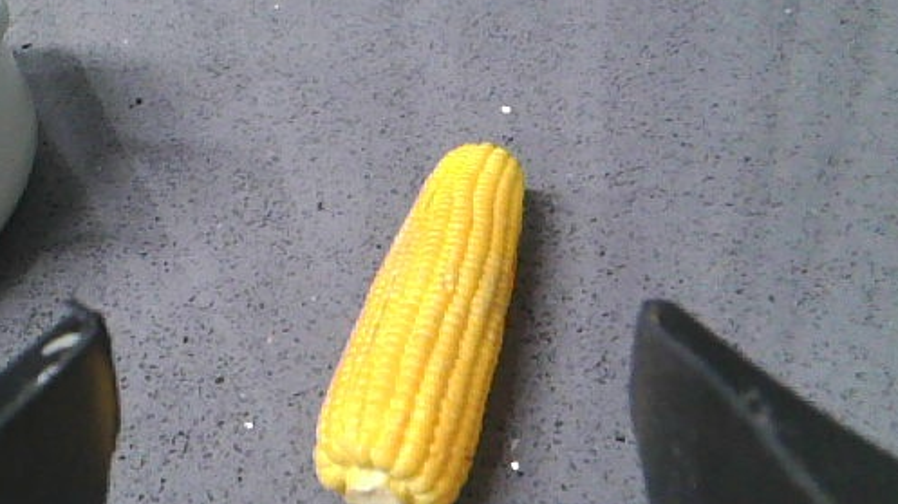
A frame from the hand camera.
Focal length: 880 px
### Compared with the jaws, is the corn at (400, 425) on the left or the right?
Right, judging by the image.

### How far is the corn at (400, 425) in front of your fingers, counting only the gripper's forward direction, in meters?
Approx. 0.119 m.

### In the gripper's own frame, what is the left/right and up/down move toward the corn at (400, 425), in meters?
It's 0.011 m right and 0.107 m down in the gripper's frame.

